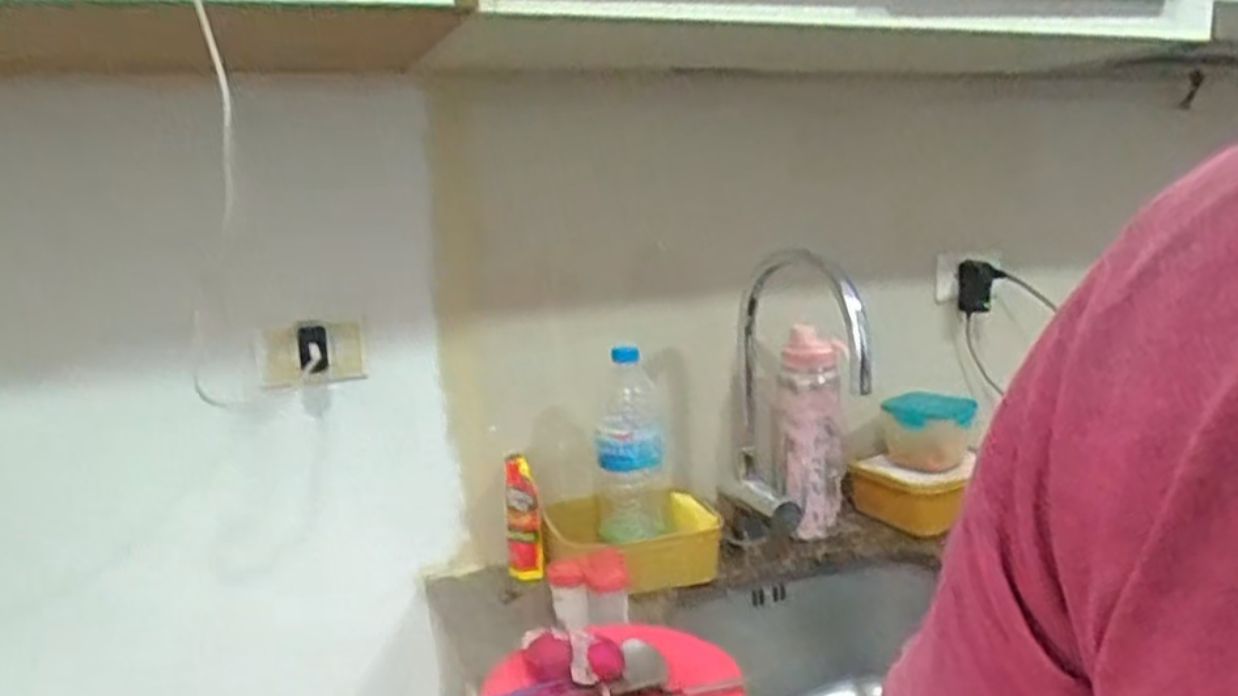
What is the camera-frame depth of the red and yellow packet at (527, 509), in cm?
110.3
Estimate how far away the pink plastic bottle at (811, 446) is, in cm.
116.7
